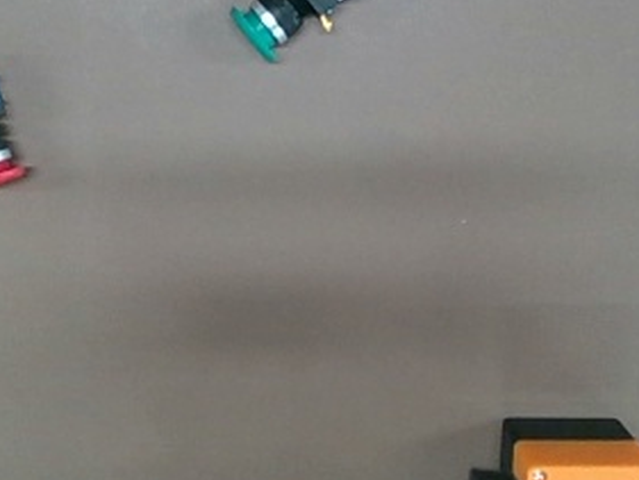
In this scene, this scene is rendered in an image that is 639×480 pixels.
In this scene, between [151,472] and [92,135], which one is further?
[151,472]

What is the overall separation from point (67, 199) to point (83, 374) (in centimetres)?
11.4

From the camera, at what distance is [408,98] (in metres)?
0.524

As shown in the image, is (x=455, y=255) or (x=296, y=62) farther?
(x=455, y=255)

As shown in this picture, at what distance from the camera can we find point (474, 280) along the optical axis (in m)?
0.555

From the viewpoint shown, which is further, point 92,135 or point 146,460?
point 146,460

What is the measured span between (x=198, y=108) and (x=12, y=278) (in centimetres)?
16.0

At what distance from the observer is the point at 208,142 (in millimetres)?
527

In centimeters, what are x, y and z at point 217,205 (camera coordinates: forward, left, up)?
(53.7, 6.3, 2.1)

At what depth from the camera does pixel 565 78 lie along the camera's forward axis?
0.524 m

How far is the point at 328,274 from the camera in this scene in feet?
1.806

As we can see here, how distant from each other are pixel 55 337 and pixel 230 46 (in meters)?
0.214

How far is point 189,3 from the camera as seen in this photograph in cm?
50.5

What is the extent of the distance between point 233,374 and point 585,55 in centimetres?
29.1

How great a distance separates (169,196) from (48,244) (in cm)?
8.2

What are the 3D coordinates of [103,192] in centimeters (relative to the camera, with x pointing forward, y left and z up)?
(53.2, 13.3, 2.9)

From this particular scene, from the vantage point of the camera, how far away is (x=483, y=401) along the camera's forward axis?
57.6 cm

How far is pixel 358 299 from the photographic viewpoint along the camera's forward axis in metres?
0.555

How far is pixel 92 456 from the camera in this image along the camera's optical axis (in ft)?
1.892

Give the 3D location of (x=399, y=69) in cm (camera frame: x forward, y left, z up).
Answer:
(51.9, -4.7, 10.1)

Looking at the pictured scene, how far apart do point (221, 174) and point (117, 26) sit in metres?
0.108
